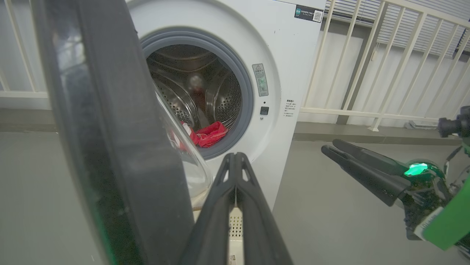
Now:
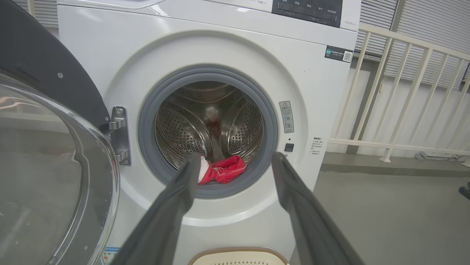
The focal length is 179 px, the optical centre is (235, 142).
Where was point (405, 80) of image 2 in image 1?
[397, 47]
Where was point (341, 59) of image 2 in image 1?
[311, 18]
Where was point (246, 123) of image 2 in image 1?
[231, 92]
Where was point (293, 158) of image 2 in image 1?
[269, 121]
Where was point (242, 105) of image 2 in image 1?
[225, 74]
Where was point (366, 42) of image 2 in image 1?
[358, 6]
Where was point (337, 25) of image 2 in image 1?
out of view
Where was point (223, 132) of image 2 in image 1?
[208, 102]
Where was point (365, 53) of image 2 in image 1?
[358, 18]
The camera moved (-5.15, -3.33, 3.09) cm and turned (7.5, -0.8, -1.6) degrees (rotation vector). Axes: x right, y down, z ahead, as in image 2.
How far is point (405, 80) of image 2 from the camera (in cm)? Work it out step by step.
Same point in image 1: (397, 47)
Lens distortion: too large to triangulate
Depth by eye ≈ 139.7 cm
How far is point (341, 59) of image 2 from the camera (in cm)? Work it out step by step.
Same point in image 1: (311, 18)
Lens distortion: small
With the camera's turn undone = (311, 18) rotated by (-7.5, 0.8, 1.6) degrees = (311, 51)
Disparity in x = 311 - 341 = -30 px
Pixels from centre = 311 - 235 = 76 px
Depth = (focal length · move right - pixels from centre · move ahead) / disparity = (179 · (-5.15) - 76 · 3.09) / (-30) = (-921.85 - 234.84) / (-30) = -1156.69 / (-30) = 38.6 cm
